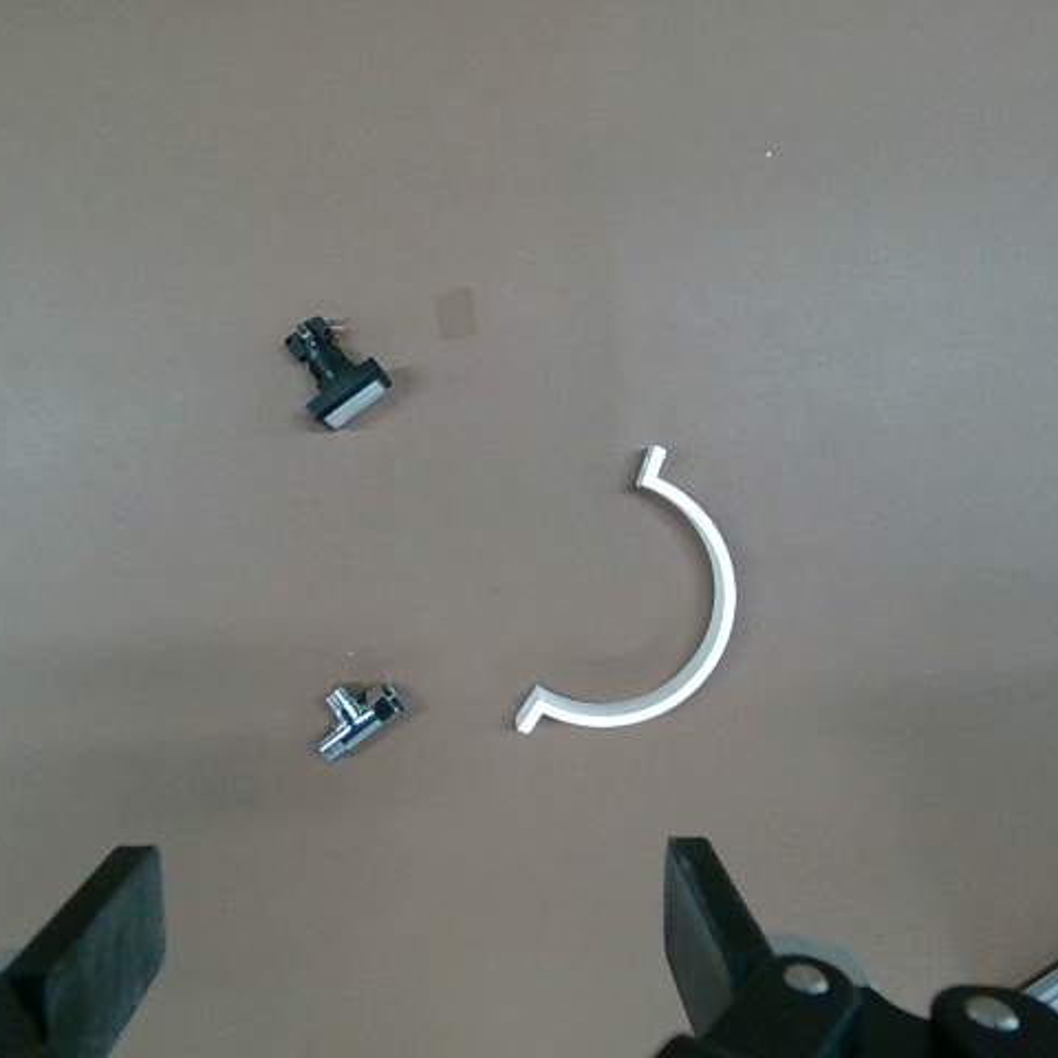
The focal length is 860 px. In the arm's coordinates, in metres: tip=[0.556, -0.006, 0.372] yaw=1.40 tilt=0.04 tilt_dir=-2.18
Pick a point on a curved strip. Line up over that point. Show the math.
Curved strip: pixel (545, 704)
Going straight down, the gripper lands at: (476, 593)
Gap right in the picture ≈ 0.041 m
Gap up in the picture ≈ -0.068 m
Picture right, in the arm's axes = (cos(yaw), sin(yaw)) = (cos(1.40), sin(1.40)) = (0.170, 0.985)
Picture up, in the arm's axes = (-sin(yaw), cos(yaw)) = (-0.985, 0.170)
Move = gap right · picture right + gap up · picture up = 0.041 · (0.170, 0.985) + (-0.068) · (-0.985, 0.170) = (0.074, 0.029) m
Goal = tip + move = (0.556, -0.006) + (0.074, 0.029) = (0.630, 0.023) m
Distance to move = √(0.074² + 0.029²) = 0.079 m
Lined up already (within 0.02 m)? 0.079 ≥ 0.02, so no
